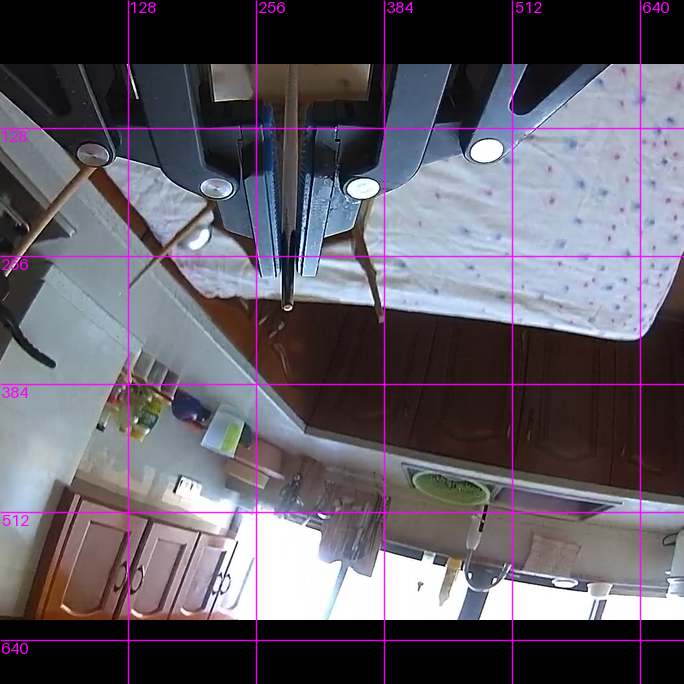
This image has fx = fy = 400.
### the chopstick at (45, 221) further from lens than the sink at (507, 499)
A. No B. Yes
A. No

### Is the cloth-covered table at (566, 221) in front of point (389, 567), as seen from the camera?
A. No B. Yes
B. Yes

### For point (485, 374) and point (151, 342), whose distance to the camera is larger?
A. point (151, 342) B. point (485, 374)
B. point (485, 374)

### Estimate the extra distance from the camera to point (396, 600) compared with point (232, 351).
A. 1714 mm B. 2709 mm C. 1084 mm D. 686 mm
D. 686 mm

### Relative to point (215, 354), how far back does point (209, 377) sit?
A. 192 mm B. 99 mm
A. 192 mm

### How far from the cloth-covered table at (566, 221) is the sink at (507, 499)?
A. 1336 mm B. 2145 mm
A. 1336 mm

